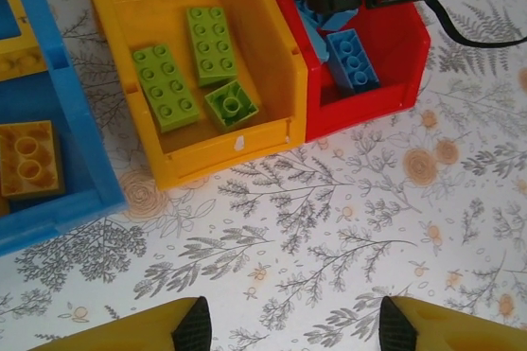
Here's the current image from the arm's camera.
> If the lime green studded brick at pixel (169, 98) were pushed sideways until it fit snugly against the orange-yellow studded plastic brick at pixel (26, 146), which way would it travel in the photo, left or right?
left
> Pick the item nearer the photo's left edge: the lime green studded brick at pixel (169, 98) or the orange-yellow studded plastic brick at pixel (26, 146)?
the orange-yellow studded plastic brick
